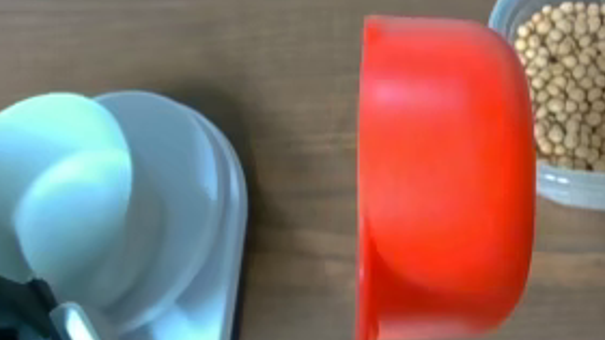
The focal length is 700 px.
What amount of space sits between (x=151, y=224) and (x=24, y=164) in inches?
3.62

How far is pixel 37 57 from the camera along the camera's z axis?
507mm

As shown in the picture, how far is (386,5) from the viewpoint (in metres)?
0.421

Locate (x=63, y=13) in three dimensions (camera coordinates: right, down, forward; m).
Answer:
(-0.170, -0.112, 0.517)

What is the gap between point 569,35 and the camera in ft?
1.023

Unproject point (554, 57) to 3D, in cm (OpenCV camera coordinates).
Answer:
(11.4, -5.1, 30.9)

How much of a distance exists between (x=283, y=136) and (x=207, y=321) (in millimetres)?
116

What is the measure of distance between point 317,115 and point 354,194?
5.7 cm

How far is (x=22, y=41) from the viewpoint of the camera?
0.519 metres

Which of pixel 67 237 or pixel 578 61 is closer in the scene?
pixel 578 61

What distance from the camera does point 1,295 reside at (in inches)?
10.02

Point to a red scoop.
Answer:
[446,207]

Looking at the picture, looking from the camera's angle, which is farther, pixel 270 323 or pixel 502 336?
pixel 270 323

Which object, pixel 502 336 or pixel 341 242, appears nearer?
pixel 502 336

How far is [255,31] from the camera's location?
17.61 inches

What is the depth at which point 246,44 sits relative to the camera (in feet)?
1.463

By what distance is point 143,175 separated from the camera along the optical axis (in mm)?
345

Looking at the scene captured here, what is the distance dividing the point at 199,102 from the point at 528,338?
24.1 cm
